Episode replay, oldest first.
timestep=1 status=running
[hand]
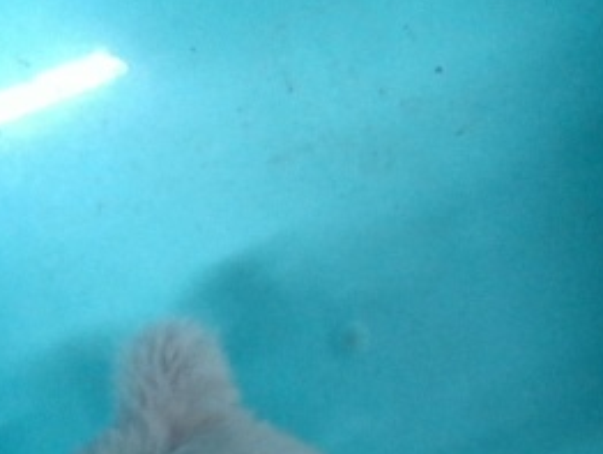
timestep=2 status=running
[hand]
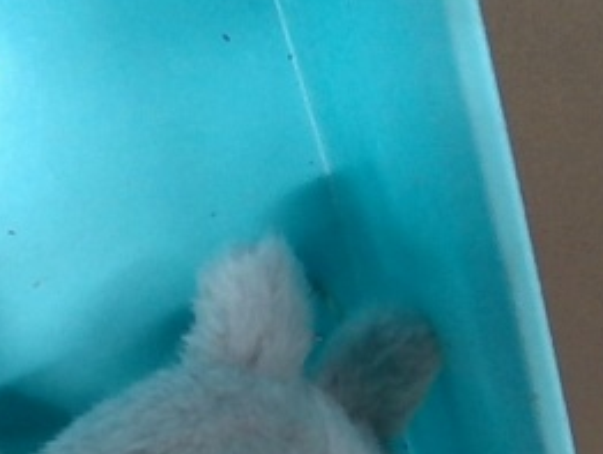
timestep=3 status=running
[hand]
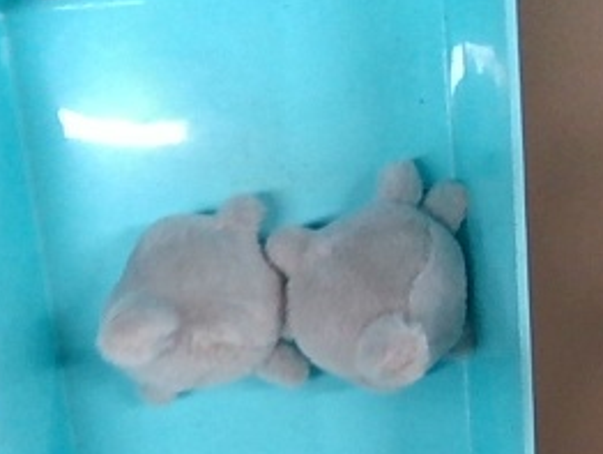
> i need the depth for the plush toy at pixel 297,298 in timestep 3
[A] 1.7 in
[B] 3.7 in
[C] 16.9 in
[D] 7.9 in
[C]
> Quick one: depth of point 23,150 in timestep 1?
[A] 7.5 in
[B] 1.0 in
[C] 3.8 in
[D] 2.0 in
[A]
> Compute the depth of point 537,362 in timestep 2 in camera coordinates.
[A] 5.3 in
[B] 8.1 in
[A]
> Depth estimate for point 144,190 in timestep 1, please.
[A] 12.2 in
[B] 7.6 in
[B]
